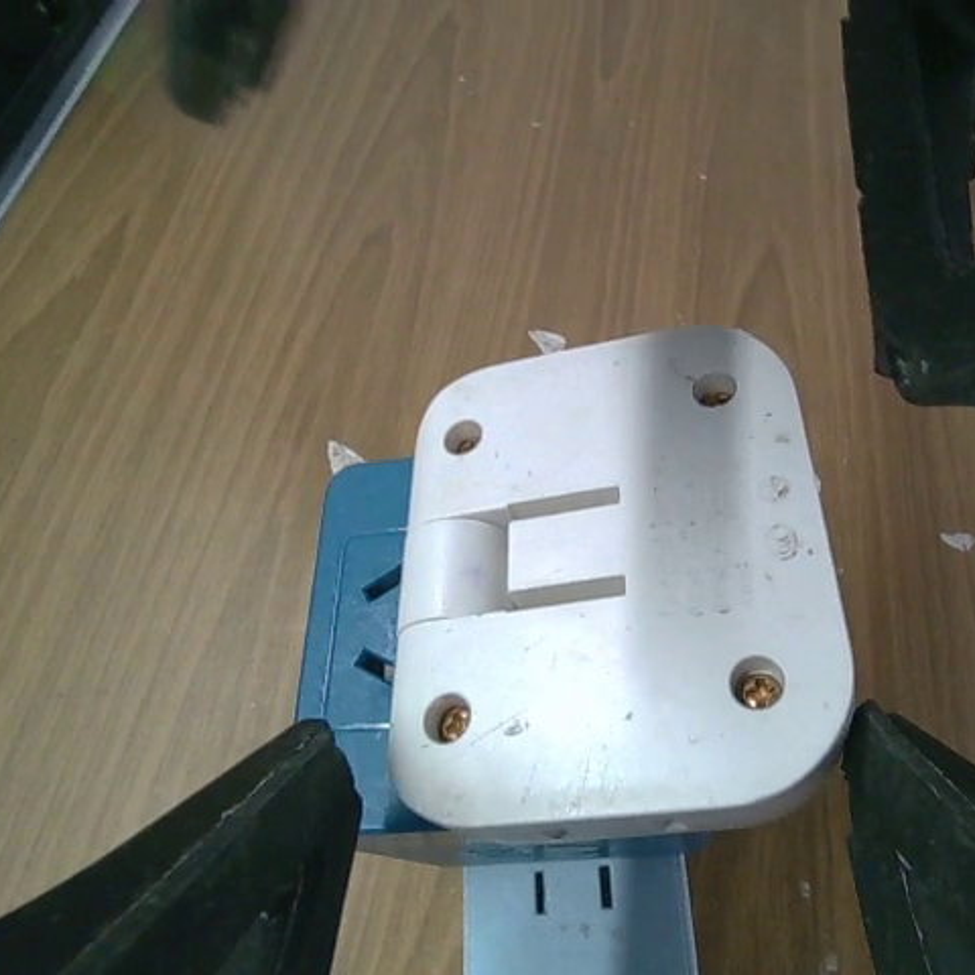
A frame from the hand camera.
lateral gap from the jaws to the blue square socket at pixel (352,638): left 3.5 centimeters
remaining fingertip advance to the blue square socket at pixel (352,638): 2.1 centimeters
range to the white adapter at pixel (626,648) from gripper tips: 1.6 centimeters
